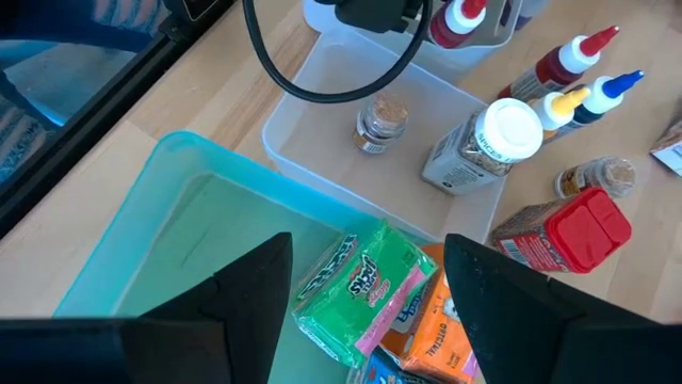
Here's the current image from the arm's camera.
What's the horizontal offset of the white-capped jar near 485,144 from the tool tip in this view? 9.0 cm to the right
How much distance separates the camera from the green tray near 182,213? roughly 29.0 cm
The red-capped jar near 559,230 is to the right of the end effector, true? Return a boolean. true
Determine the lateral and vertical displacement of the end effector required to align it with the green carton near 357,288 in the gripper's frame. 0.1 cm to the left, 5.3 cm down
Going by the picture from the wrist, should the gripper shift up or shift down to point at the orange carton near 427,331? down
How far is it from the fingertips to the little jar near 379,122? roughly 18.3 cm
How far does the hand need to go straight ahead to be even with the green carton near 357,288? roughly 5.1 cm
